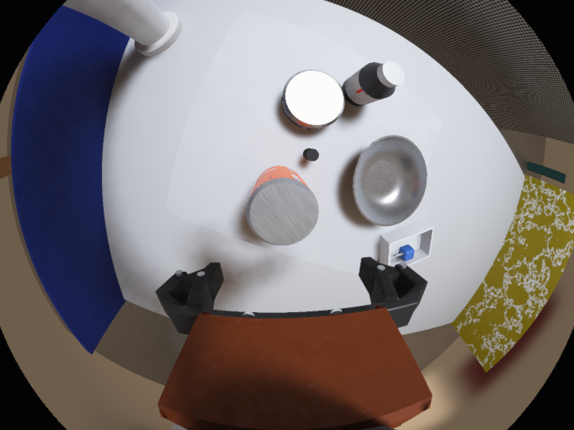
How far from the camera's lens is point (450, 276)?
0.42 meters

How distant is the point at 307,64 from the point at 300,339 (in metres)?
0.32

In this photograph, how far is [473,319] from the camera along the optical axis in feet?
1.53

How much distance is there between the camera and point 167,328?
137.6 centimetres

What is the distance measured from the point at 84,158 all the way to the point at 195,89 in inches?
9.36

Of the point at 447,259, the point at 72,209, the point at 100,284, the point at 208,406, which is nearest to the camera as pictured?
the point at 208,406

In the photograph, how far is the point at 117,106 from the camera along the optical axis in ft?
0.68

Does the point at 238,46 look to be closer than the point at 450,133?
Yes

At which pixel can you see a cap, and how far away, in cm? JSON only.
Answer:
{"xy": [311, 154], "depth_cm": 24.5}

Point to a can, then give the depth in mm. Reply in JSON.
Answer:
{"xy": [281, 207], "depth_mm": 186}

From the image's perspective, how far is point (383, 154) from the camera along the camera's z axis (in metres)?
0.28

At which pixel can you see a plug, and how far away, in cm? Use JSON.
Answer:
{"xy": [405, 253], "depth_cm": 32.6}

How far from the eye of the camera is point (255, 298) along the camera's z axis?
37.1 cm

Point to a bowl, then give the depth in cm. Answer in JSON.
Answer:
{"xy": [389, 180], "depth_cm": 29.4}

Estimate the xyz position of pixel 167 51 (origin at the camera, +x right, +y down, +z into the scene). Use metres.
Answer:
(-0.198, -0.271, 0.188)

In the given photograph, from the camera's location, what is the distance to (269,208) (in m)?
0.18

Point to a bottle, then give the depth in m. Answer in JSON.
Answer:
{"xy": [372, 83], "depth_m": 0.168}

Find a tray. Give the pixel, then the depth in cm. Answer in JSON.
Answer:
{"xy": [404, 233], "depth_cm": 31.3}

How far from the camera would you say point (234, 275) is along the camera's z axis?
34.6 cm

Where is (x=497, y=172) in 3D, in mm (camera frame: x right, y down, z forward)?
(624, -127, 309)

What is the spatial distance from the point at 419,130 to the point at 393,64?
0.587 ft

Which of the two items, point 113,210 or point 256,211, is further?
point 113,210

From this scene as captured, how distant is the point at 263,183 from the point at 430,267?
48.3cm
